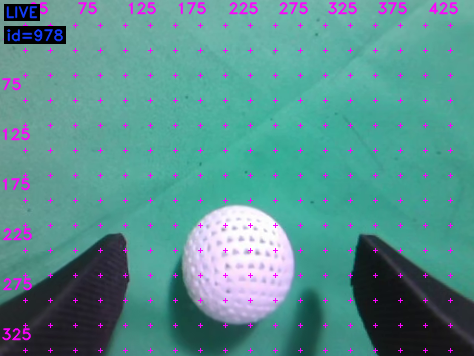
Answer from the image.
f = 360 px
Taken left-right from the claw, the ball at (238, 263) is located 2 mm left.
